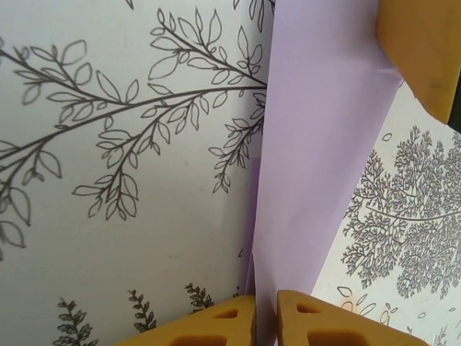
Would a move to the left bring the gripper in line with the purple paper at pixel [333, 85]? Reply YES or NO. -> NO
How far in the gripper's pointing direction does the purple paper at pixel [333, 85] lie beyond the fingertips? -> The purple paper at pixel [333, 85] is 1.0 inches ahead.
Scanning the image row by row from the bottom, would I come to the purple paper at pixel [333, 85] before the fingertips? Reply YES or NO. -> NO.
